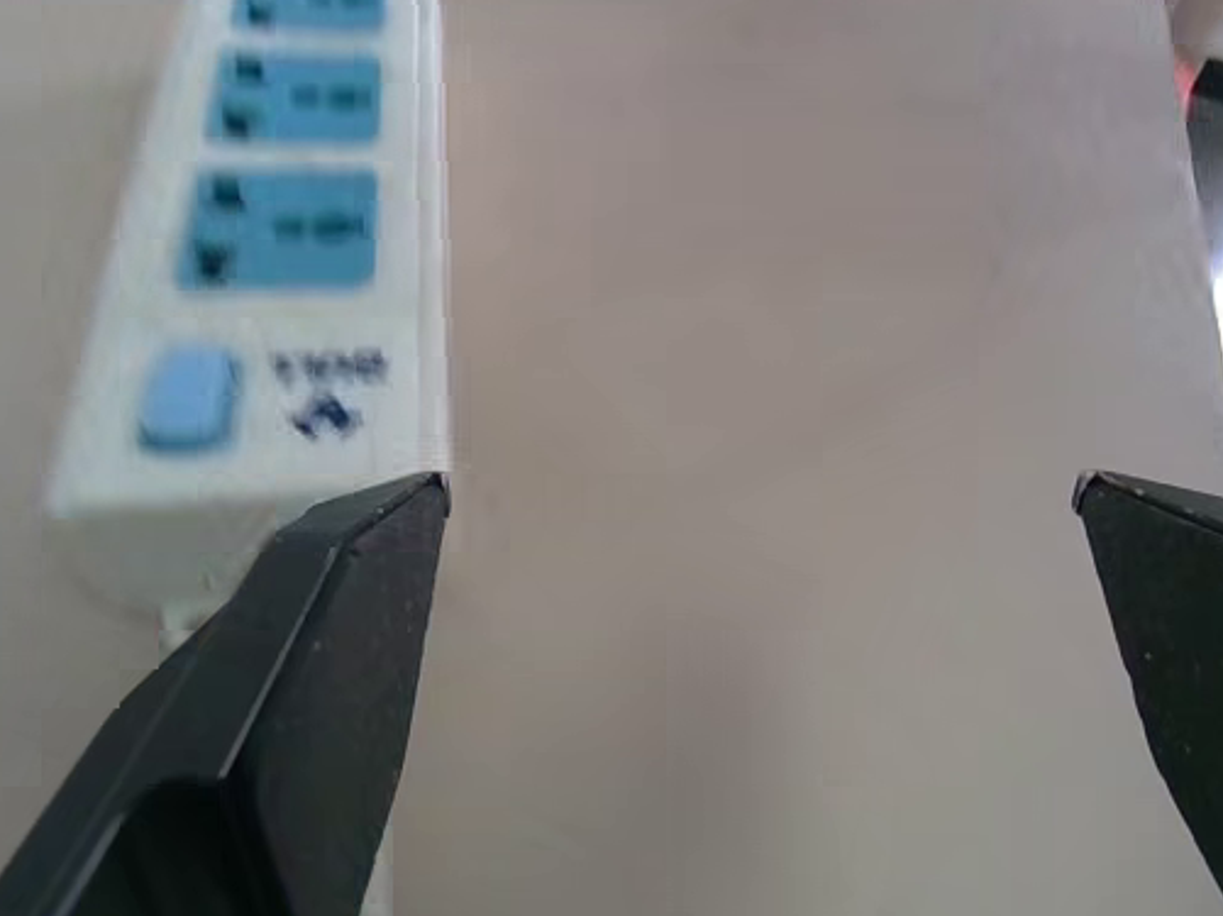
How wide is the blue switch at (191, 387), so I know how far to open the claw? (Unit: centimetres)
Around 1.3 cm.
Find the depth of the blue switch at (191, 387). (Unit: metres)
Around 0.144 m.
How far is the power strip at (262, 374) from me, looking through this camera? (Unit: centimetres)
Around 14.9 cm.
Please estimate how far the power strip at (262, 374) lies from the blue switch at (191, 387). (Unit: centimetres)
Around 1.0 cm.
